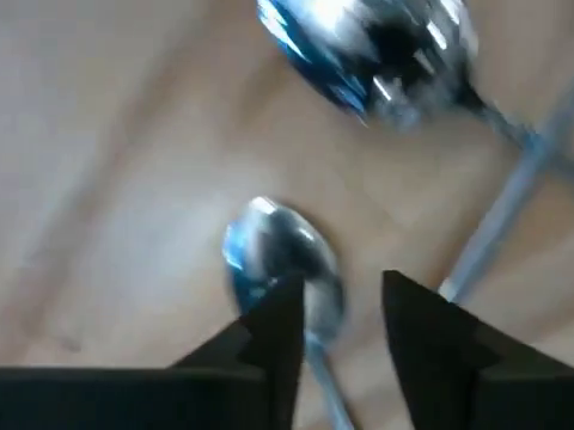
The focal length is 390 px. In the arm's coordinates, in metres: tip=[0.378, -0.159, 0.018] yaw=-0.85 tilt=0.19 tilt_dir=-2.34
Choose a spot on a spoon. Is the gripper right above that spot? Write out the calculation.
Spoon: pixel (275, 246)
Spot straight below the gripper: (337, 229)
Error right in the picture: about -0.021 m
Error up in the picture: about -0.003 m
Picture right, in the arm's axes = (cos(yaw), sin(yaw)) = (cos(-0.85), sin(-0.85)) = (0.660, -0.751)
Picture up, in the arm's axes = (-sin(yaw), cos(yaw)) = (0.751, 0.660)
Move = error right * picture right + error up * picture up = -0.021 * (0.660, -0.751) + (-0.003) * (0.751, 0.660) = (-0.016, 0.014) m
Target = tip + move = (0.378, -0.159) + (-0.016, 0.014) = (0.362, -0.145) m
Distance to move = sqrt((-0.016)^2 + 0.014^2) = 0.021 m
Lined up (within 0.02 m)? 0.021 >= 0.02, so no
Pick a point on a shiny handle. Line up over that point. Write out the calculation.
Shiny handle: pixel (315, 351)
Spot straight below the gripper: (337, 229)
Error right in the picture: about -0.007 m
Error up in the picture: about -0.067 m
Picture right, in the arm's axes = (cos(yaw), sin(yaw)) = (cos(-0.85), sin(-0.85)) = (0.660, -0.751)
Picture up, in the arm's axes = (-sin(yaw), cos(yaw)) = (0.751, 0.660)
Move = error right * picture right + error up * picture up = -0.007 * (0.660, -0.751) + (-0.067) * (0.751, 0.660) = (-0.055, -0.039) m
Target = tip + move = (0.378, -0.159) + (-0.055, -0.039) = (0.323, -0.198) m
Distance to move = sqrt((-0.055)^2 + (-0.039)^2) = 0.067 m
Lined up before moving (within 0.02 m)? 0.067 >= 0.02, so no
